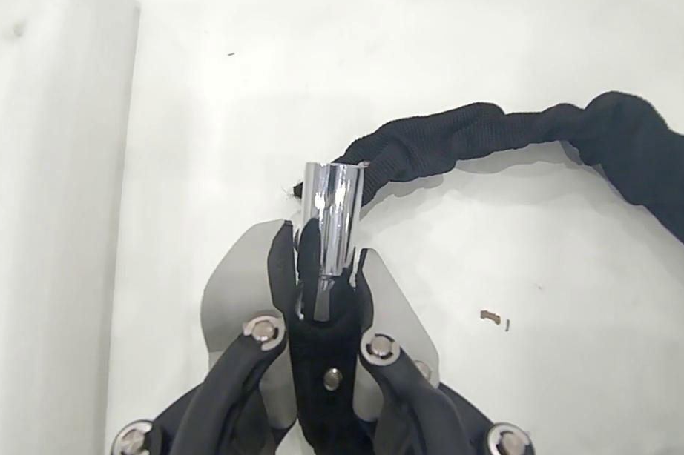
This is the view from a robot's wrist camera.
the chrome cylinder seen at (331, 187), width Around 1.8 centimetres, I'd say.
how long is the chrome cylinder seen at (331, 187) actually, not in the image Around 5.0 centimetres, longest side.
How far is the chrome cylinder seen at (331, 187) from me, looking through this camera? 11.3 centimetres, roughly.
